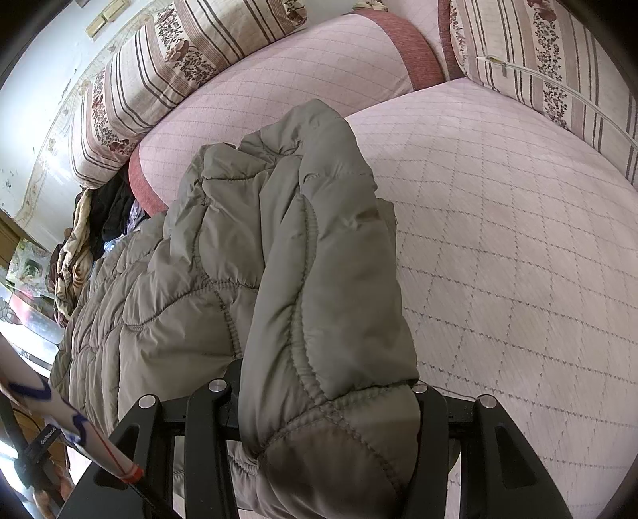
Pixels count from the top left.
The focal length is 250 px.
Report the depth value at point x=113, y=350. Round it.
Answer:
13 cm.
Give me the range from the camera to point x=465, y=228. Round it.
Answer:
18 cm.
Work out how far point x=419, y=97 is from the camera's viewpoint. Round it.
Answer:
34 cm.
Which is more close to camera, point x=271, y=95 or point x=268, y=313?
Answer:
Point x=268, y=313.
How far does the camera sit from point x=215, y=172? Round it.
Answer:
18 cm.
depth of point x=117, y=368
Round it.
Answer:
13 cm.
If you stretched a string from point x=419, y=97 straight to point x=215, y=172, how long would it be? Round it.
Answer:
41 cm.
